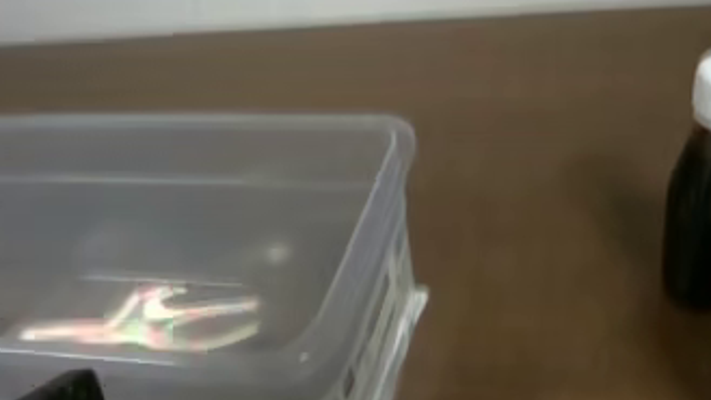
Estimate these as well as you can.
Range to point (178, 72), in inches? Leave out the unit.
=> 24
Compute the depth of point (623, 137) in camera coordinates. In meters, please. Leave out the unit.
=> 0.42
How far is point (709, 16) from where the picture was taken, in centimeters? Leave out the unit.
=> 53
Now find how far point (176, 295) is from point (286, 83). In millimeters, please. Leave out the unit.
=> 233
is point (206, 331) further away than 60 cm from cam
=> no
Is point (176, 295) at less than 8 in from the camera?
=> no
